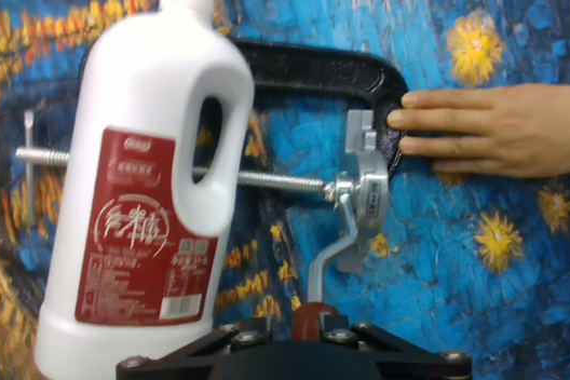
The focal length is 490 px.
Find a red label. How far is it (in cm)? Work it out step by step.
Position in the image: (147, 263)
Opposite edges: (138, 325), (167, 140)
Span in the image = √((167 - 138)² + (325 - 140)²) = 187 px
Real span ≈ 13.0 cm
Distance = focal length × real span / span in the image = 490 × 13.0 / 187 = 34.1 cm
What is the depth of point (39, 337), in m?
0.346
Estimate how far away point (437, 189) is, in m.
0.467
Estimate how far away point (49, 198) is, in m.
0.423
